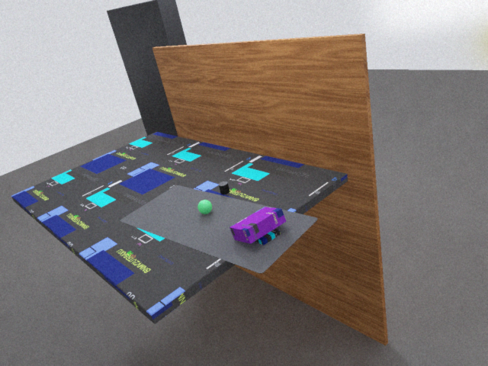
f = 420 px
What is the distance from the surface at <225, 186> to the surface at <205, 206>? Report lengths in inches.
5.2
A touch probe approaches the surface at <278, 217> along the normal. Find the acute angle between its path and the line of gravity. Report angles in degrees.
75
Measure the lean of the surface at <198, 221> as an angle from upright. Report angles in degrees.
90
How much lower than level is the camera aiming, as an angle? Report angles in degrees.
26
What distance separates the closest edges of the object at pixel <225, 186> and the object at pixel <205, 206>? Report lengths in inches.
3.6
